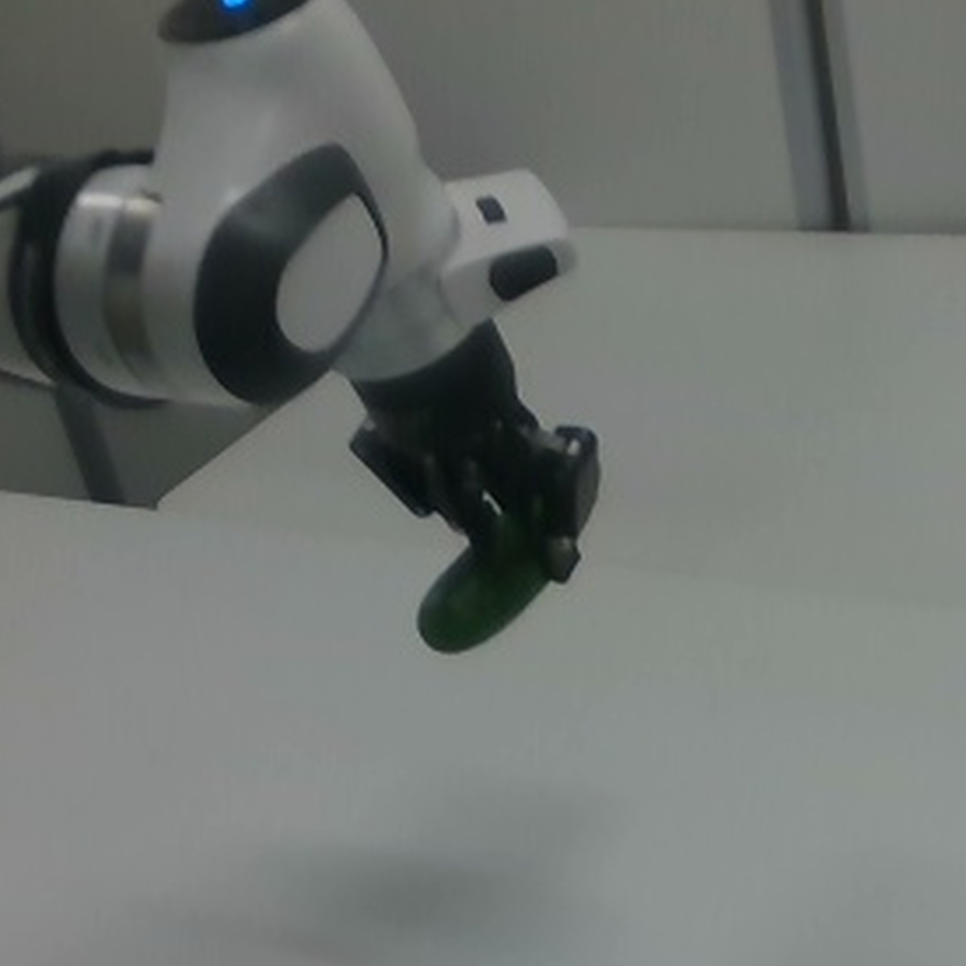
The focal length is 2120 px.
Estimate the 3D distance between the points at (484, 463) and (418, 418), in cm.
5.5
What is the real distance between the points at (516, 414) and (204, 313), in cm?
22.6
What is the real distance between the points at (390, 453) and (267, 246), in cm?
25.8
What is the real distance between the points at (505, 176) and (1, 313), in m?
0.248
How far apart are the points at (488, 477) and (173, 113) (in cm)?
25.6
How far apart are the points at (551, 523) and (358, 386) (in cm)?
13.3
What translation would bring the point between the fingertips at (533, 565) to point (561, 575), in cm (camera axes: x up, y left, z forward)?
-0.7, -1.6, -2.3
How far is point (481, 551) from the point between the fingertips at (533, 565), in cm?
3.0
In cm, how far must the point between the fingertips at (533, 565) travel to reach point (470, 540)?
3.8
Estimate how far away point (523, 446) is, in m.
1.033
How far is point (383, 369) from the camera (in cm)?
96.9
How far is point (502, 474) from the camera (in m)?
1.056
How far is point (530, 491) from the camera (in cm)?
107.0
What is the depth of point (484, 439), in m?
1.037
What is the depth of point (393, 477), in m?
1.098
